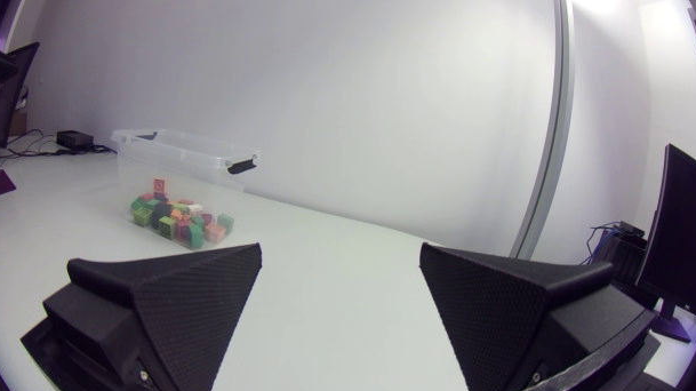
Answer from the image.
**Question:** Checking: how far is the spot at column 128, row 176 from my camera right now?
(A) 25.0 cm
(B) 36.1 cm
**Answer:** (B) 36.1 cm

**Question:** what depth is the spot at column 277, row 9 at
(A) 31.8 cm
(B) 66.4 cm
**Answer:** (B) 66.4 cm

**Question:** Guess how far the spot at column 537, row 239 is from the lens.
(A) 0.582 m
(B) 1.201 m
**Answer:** (A) 0.582 m

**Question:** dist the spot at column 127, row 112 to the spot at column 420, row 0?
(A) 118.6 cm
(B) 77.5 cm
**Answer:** (A) 118.6 cm

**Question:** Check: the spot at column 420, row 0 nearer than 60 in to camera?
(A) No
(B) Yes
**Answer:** (B) Yes

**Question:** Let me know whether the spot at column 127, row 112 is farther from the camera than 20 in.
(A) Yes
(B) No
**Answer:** (A) Yes

